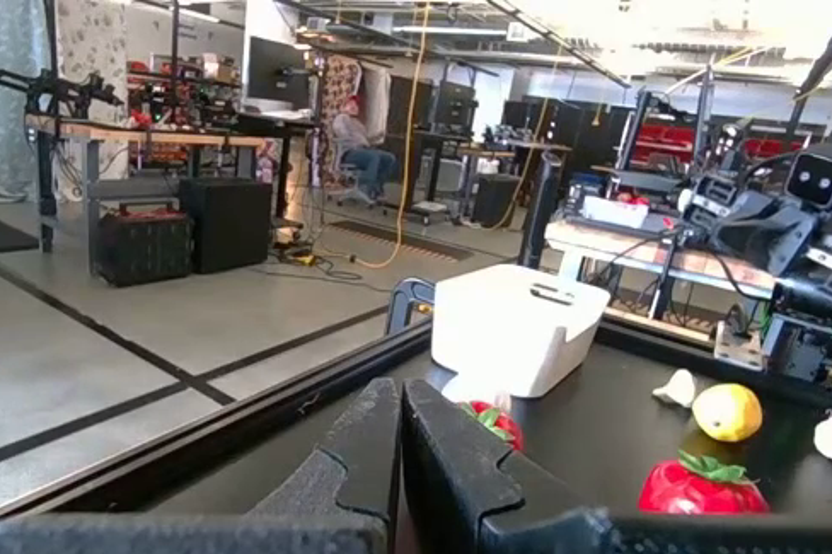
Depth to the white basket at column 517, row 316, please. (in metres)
0.524 metres.
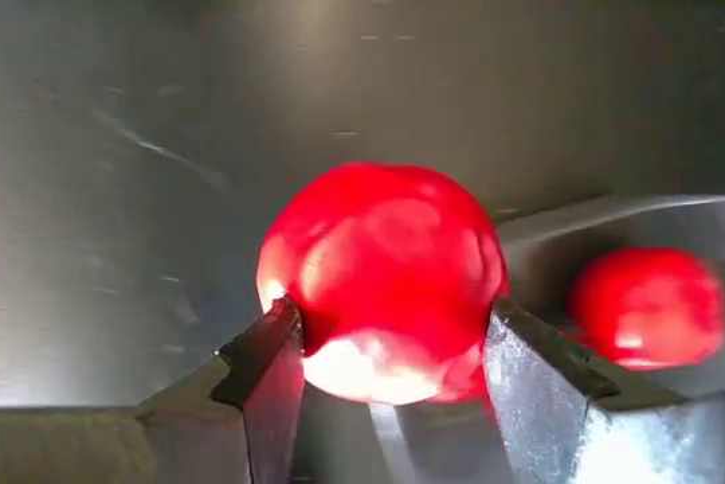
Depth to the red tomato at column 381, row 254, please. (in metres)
0.099 metres.
